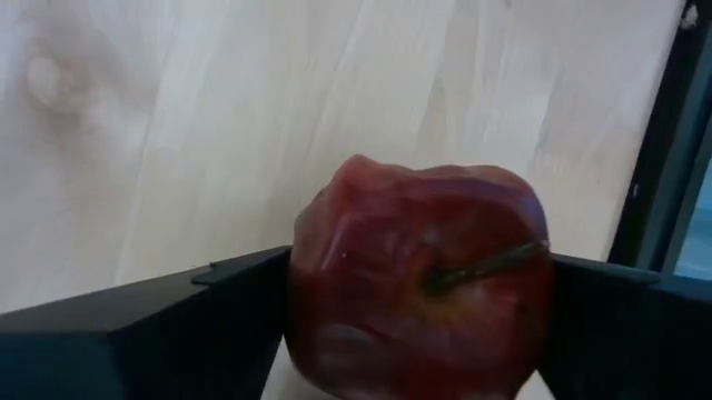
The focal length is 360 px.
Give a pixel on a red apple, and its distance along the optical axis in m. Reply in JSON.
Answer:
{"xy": [423, 277], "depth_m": 0.074}

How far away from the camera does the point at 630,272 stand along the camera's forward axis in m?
0.069

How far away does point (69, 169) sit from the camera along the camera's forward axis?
12.4 cm

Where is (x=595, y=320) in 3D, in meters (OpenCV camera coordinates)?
(0.046, 0.023, 0.070)

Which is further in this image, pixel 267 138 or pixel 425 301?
pixel 267 138

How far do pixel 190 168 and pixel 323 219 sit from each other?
0.246 ft

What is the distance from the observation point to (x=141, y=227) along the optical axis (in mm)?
129

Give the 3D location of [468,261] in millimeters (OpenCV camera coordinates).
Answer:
(23, 12, 75)

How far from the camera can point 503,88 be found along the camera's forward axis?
0.468ft

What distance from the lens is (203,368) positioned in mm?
58

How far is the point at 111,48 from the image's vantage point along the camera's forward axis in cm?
12.3

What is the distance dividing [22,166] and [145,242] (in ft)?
0.155

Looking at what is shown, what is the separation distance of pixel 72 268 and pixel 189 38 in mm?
92

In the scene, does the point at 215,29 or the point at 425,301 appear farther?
the point at 215,29

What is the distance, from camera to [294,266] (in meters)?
0.084

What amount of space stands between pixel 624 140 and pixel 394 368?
0.145 m

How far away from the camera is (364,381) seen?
7.7cm
